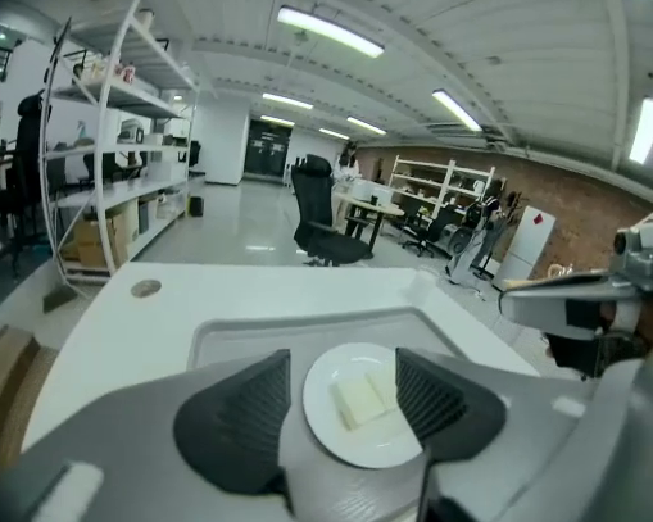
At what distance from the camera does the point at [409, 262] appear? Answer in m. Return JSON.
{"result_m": 2.627}
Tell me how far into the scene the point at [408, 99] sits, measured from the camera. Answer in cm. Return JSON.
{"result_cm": 266.5}
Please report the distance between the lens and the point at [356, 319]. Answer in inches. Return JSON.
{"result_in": 11.4}
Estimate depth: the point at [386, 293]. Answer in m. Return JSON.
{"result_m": 0.404}
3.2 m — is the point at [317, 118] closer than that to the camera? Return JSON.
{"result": false}
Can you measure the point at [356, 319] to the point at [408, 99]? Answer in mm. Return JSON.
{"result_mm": 4078}
